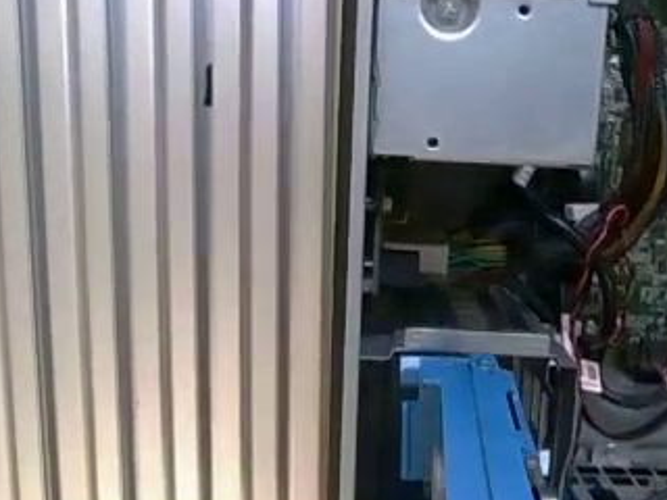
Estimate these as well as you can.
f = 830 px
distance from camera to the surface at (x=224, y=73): 0.422 meters
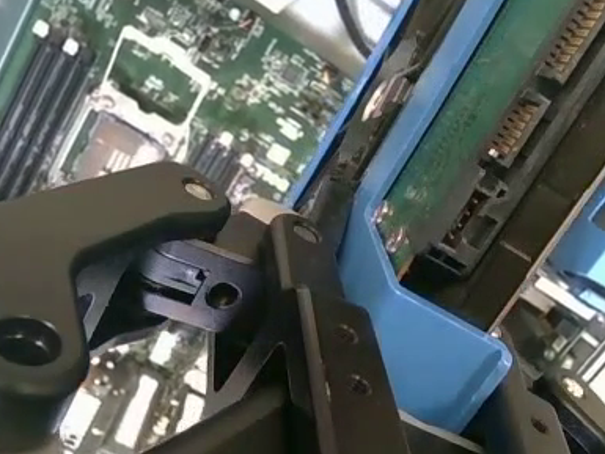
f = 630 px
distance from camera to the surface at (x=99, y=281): 0.096 meters
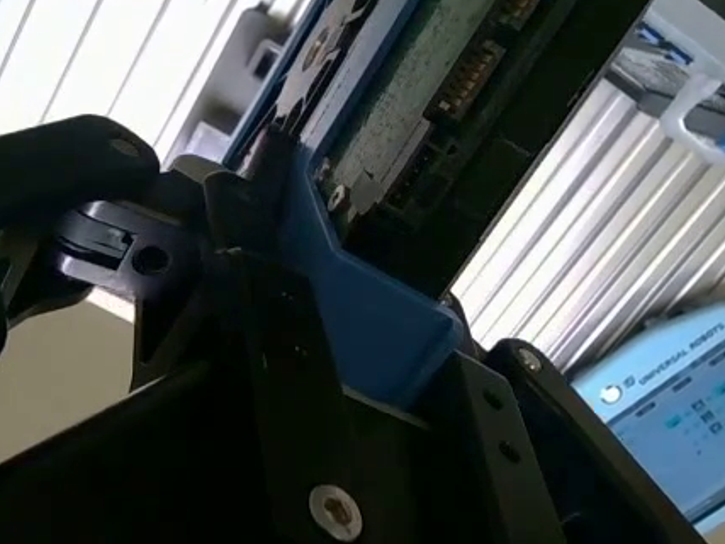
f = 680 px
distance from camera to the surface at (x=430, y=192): 0.121 meters
